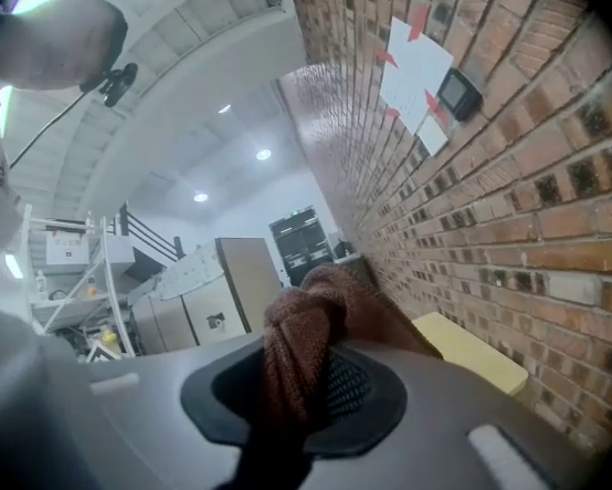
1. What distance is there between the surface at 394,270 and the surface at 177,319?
2.73 m
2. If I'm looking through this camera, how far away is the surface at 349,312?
0.10 m
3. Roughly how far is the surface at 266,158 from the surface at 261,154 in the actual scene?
0.28 m
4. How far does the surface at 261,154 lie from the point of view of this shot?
5.39 m
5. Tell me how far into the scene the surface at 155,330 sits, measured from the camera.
2.03 m
